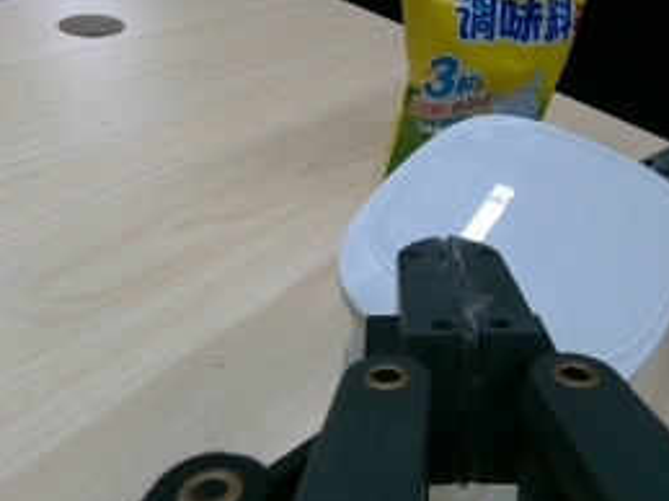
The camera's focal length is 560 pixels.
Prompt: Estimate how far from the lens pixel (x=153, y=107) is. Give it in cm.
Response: 39.1 centimeters

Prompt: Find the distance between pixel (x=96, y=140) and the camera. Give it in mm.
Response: 354 millimeters

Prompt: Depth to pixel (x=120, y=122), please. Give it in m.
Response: 0.373 meters

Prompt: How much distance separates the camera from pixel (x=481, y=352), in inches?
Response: 3.0 inches

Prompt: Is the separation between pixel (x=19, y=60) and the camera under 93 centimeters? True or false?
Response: True

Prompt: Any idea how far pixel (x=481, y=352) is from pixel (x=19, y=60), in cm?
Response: 44.3 centimeters

